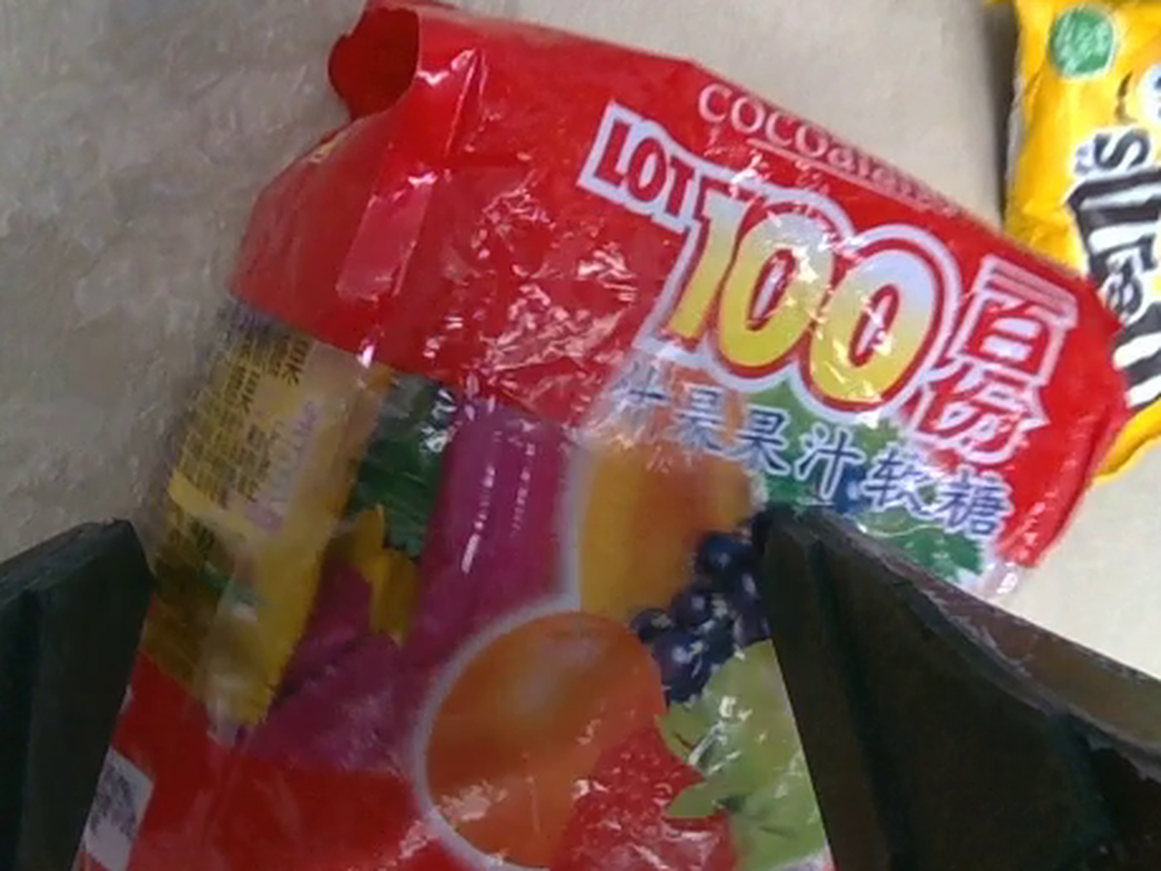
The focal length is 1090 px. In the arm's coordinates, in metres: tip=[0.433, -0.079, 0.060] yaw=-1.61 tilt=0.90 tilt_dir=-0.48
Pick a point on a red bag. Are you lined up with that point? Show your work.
Red bag: pixel (644, 506)
Spot straight below the gripper: (459, 544)
Error right in the image ~ 0.018 m
Error up in the image ~ 0.007 m
Image right, in the arm's axes = (cos(yaw), sin(yaw)) = (cos(-1.61), sin(-1.61)) = (-0.039, -0.999)
Image up, in the arm's axes = (-sin(yaw), cos(yaw)) = (0.999, -0.039)
Move = error right * image right + error up * image up = 0.018 * (-0.039, -0.999) + 0.007 * (0.999, -0.039) = (0.006, -0.018) m
New position = tip + move = (0.433, -0.079) + (0.006, -0.018) = (0.439, -0.097) m
Length of the move = sqrt(0.006**2 + (-0.018)**2) = 0.019 m
Lined up (within 0.02 m)? 0.019 < 0.02, so yes
